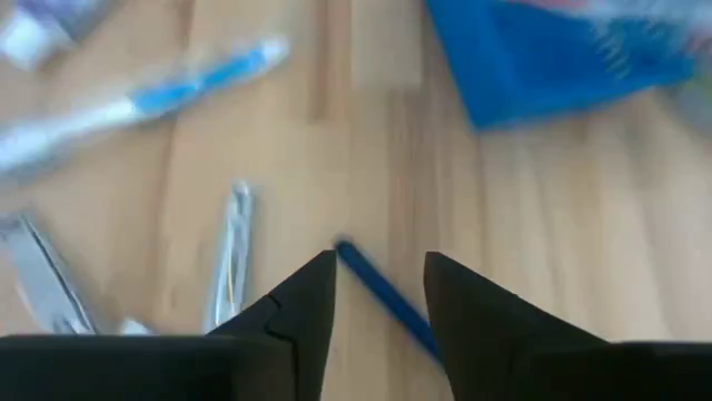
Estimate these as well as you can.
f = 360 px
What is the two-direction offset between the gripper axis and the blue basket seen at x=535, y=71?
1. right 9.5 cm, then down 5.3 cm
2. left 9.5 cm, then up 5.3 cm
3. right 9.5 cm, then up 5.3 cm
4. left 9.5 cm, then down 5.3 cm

3

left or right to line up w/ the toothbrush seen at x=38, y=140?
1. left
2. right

1

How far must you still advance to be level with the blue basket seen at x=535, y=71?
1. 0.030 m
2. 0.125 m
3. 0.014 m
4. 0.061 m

2

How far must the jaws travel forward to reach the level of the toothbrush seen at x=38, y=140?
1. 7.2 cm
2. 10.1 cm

1

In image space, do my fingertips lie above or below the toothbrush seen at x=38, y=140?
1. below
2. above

1

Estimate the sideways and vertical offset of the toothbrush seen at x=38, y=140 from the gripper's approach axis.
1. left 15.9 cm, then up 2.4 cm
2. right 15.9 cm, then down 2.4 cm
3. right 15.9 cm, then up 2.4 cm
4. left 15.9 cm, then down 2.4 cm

1

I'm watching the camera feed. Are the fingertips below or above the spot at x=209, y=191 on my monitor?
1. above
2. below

2

